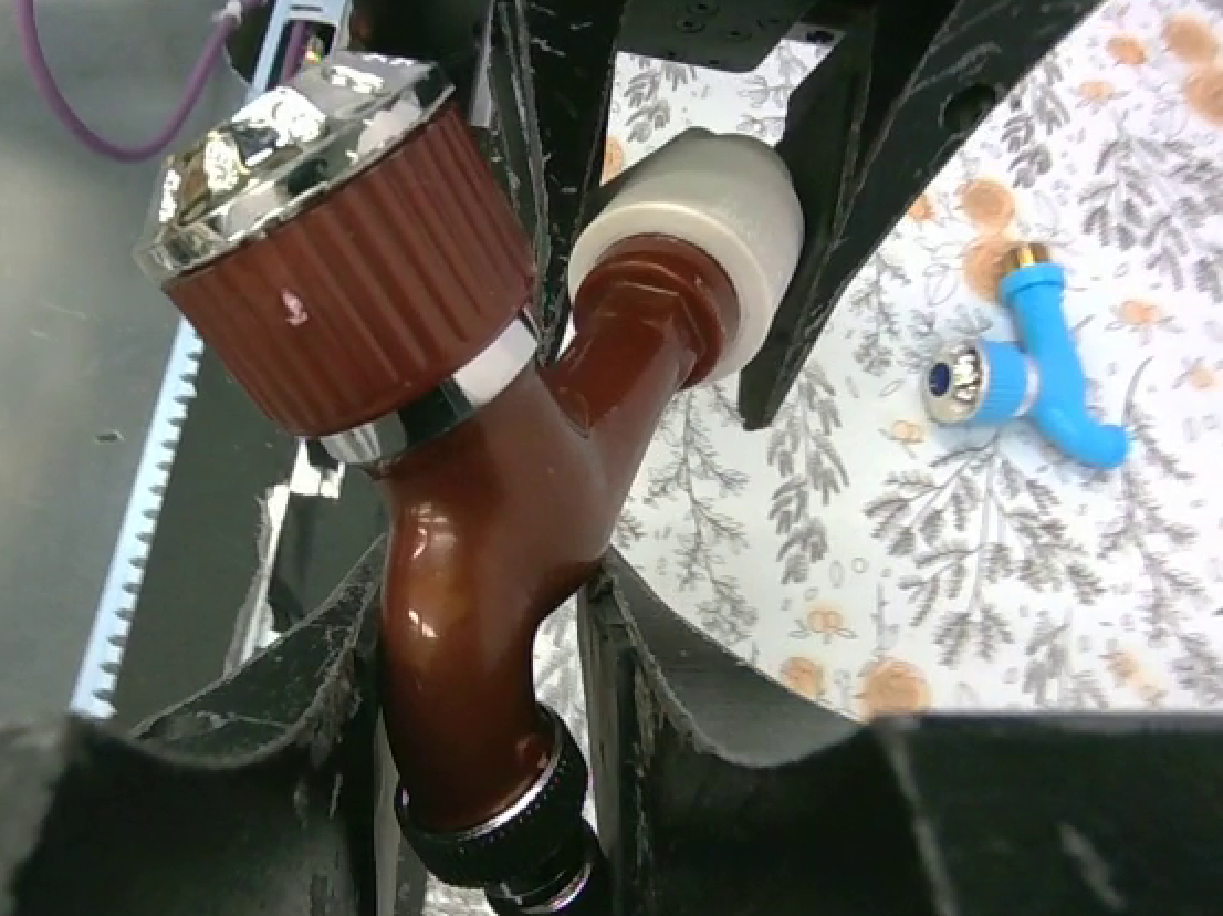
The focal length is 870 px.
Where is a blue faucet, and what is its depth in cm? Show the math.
Location: (985, 381)
Edges: (928, 411), (1076, 353)
Size in the image = √((1076 − 928)² + (411 − 353)²) = 159 px
True size ≈ 7.2 cm
Depth = focal length × true size ÷ size in the image = 870 × 7.2 ÷ 159 = 39.4 cm
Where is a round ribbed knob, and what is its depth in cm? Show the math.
Location: (341, 244)
Edges: (248, 107), (440, 383)
Size in the image = √((440 − 248)² + (383 − 107)²) = 336 px
True size ≈ 3.4 cm
Depth = focal length × true size ÷ size in the image = 870 × 3.4 ÷ 336 = 8.8 cm
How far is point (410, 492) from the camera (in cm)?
10.3
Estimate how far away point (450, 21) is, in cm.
42.4
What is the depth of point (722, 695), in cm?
8.2
